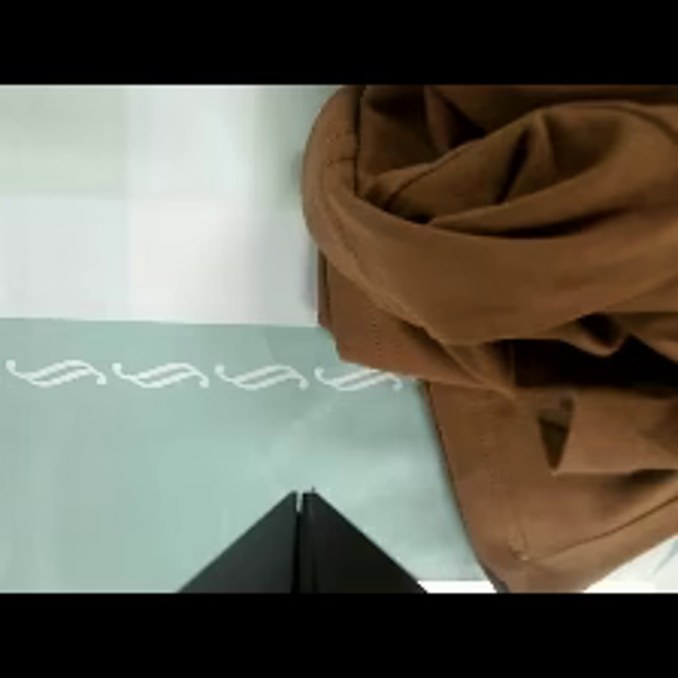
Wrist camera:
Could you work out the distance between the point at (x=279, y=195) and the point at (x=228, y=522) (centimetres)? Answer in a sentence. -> My estimate is 12.8 cm.
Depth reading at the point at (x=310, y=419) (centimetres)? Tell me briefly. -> Estimated at 26.9 cm.
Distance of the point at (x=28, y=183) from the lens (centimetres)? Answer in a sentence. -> Its depth is about 22.9 cm.
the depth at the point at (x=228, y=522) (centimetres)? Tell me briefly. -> 27.7 cm, roughly.
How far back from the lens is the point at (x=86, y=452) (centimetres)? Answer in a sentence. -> It's about 25.9 cm away.
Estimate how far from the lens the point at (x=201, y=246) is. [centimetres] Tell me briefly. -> 24.3 cm or so.
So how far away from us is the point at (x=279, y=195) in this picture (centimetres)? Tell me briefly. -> Maybe 24.2 cm.
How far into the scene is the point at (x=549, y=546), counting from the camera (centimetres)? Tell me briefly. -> About 27.5 cm from the camera.
